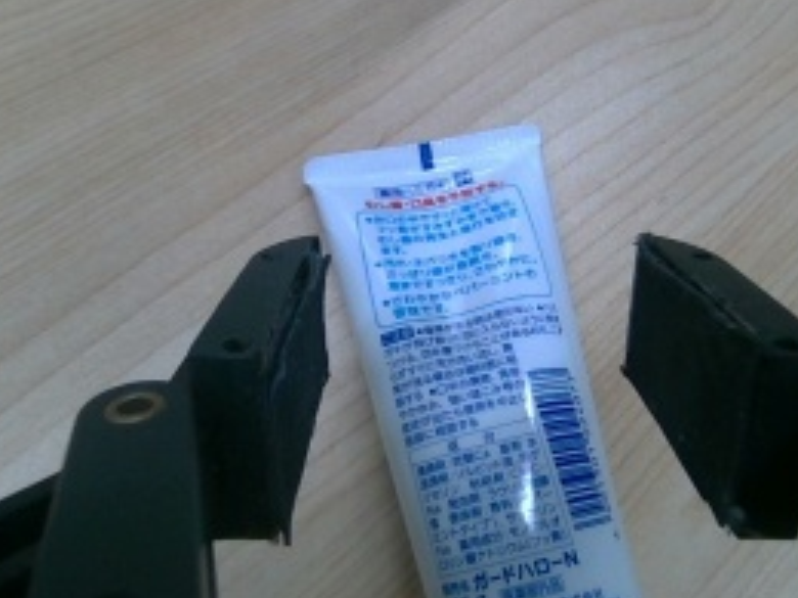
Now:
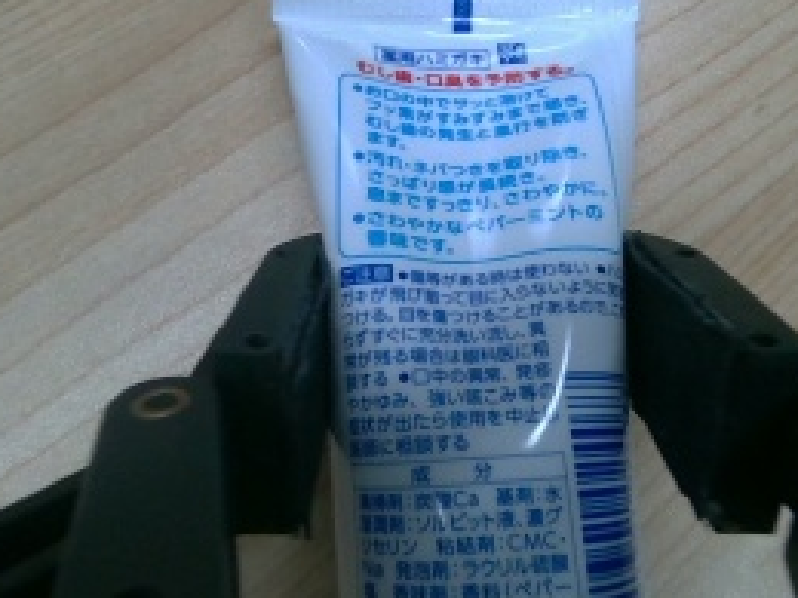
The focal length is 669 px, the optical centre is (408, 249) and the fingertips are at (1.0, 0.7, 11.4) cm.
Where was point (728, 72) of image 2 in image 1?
[638, 176]
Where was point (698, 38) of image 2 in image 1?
[616, 154]
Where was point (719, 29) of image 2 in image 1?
[630, 148]
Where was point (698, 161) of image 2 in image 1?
[621, 236]
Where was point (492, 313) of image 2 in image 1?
[478, 342]
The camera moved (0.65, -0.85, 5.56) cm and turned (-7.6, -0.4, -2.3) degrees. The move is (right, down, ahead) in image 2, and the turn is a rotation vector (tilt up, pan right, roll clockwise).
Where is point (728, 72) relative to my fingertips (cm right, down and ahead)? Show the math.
Same point in image 1: (638, 176)
Lens distortion: small
With the camera's turn undone = (638, 176) rotated by (7.6, 0.4, 2.3) degrees = (653, 94)
Shift in x = 653 - 728 = -75 px
Pixels from centre = 653 - 408 = 245 px
Depth = (focal length · move right - pixels from centre · move ahead) / shift = (669 · 0.65 - 245 · 5.56) / (-75) = (434.85 - 1362.2) / (-75) = -927.35 / (-75) = 12.4 cm
Right of the camera = (x - centre x) · depth / focal length = (728 - 408) · 12.4 / 669 = 5.9 cm
Down from the camera = (y - centre y) · depth / focal length = (72 - 249) · 12.4 / 669 = -3.3 cm
From the fingertips = (right, down, depth) - fingertips = (5.9, -3.3, 12.4) - (1.0, 0.7, 11.4) = (4.9, -4.0, 1.0) cm
Between the fingers? no
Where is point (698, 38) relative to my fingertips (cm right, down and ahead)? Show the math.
Same point in image 1: (616, 154)
Lens distortion: small
With the camera's turn undone = (616, 154) rotated by (7.6, 0.4, 2.3) degrees = (633, 70)
Shift in x = 633 - 698 = -65 px
Pixels from centre = 633 - 408 = 225 px
Depth = (focal length · move right - pixels from centre · move ahead) / shift = (669 · 0.65 - 225 · 5.56) / (-65) = (434.85 - 1251) / (-65) = -816.15 / (-65) = 12.6 cm
Right of the camera = (x - centre x) · depth / focal length = (698 - 408) · 12.6 / 669 = 5.5 cm
Down from the camera = (y - centre y) · depth / focal length = (38 - 249) · 12.6 / 669 = -4.0 cm
From the fingertips = (right, down, depth) - fingertips = (5.5, -4.0, 12.6) - (1.0, 0.7, 11.4) = (4.5, -4.7, 1.2) cm
Between the fingers? no
